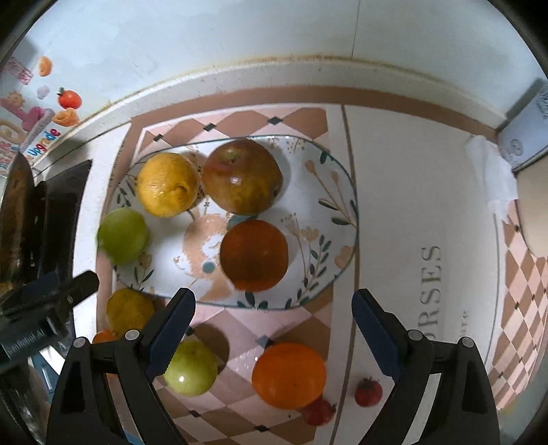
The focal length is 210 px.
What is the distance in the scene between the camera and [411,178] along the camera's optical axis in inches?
7.45

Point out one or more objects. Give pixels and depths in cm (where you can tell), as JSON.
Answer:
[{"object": "bright orange", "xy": [288, 374], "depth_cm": 13.2}, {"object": "lemon", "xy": [168, 184], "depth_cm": 15.8}, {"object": "tissue", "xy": [492, 172]}, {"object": "dark orange", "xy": [253, 255], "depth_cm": 13.8}, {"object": "green fruit", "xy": [122, 236], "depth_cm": 16.7}, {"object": "box", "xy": [527, 137]}]

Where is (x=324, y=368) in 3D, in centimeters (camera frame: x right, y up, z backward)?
(4.3, -11.1, -14.4)

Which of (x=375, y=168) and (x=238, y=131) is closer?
(x=375, y=168)

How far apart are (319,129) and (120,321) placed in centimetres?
28.8

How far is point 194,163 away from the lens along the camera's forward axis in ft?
0.680

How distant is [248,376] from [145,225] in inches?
7.32

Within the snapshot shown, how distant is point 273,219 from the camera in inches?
7.67

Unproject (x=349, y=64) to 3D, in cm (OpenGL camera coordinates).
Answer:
(9.2, 20.1, -18.1)

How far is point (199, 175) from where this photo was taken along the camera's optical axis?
0.674 ft

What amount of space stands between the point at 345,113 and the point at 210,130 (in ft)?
0.546

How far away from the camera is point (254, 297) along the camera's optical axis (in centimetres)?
16.8

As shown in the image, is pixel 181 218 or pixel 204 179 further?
pixel 181 218

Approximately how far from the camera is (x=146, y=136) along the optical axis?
249 millimetres

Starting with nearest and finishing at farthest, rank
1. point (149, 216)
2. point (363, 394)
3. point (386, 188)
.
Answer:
point (363, 394)
point (386, 188)
point (149, 216)

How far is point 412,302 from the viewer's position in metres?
0.169

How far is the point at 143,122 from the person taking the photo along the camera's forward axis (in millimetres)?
256

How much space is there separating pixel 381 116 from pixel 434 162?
0.284 ft
